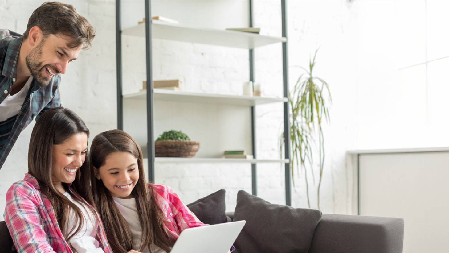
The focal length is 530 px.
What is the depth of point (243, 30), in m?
3.152
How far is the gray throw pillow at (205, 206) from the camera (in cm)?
217.8
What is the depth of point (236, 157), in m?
3.193
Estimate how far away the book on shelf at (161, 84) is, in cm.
289.6
